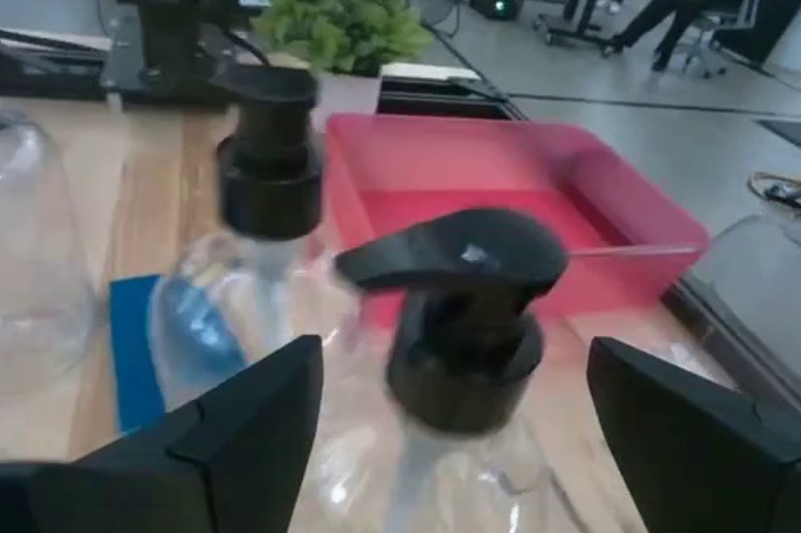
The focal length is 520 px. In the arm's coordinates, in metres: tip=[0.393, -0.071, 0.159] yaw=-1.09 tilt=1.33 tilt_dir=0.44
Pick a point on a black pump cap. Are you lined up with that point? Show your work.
Black pump cap: at (476, 260)
Going straight down, the gripper lands at: (458, 356)
Error right in the image: about -0.003 m
Error up in the image: about -0.006 m, ignoring height (the point only appears above the landing spot because of the viewpoint)
Image right, in the arm's axes = (cos(yaw), sin(yaw)) = (cos(-1.09), sin(-1.09)) = (0.462, -0.887)
Image up, in the arm's axes = (-sin(yaw), cos(yaw)) = (0.887, 0.462)
Move = error right * image right + error up * image up = -0.003 * (0.462, -0.887) + (-0.006) * (0.887, 0.462) = (-0.007, 0.000) m
Target = tip + move = (0.393, -0.071) + (-0.007, 0.000) = (0.386, -0.071) m
Length of the move = sqrt((-0.007)^2 + 0.000^2) = 0.007 m
Lined up (within 0.02 m)? 0.007 < 0.02, so yes
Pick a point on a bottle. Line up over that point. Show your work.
Bottle: at (237, 299)
Going straight down, the gripper lands at: (458, 356)
Error right in the image: about -0.059 m
Error up in the image: about 0.044 m
Image right, in the arm's axes = (cos(yaw), sin(yaw)) = (cos(-1.09), sin(-1.09)) = (0.462, -0.887)
Image up, in the arm's axes = (-sin(yaw), cos(yaw)) = (0.887, 0.462)
Move = error right * image right + error up * image up = -0.059 * (0.462, -0.887) + 0.044 * (0.887, 0.462) = (0.012, 0.073) m
Target = tip + move = (0.393, -0.071) + (0.012, 0.073) = (0.405, 0.002) m
Length of the move = sqrt(0.012^2 + 0.073^2) = 0.074 m
Already lined up (within 0.02 m)? 0.074 >= 0.02, so no
